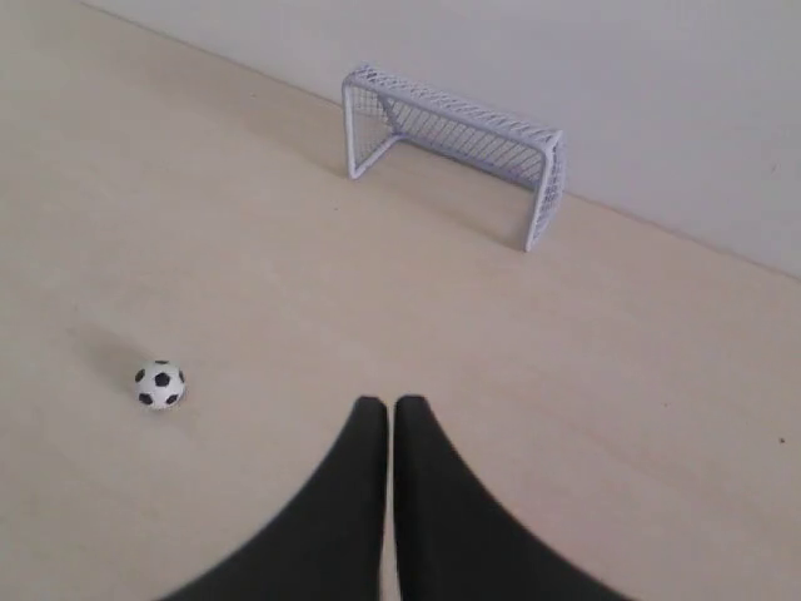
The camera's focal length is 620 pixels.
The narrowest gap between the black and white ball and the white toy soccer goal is 0.262 meters.
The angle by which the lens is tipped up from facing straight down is 38 degrees.
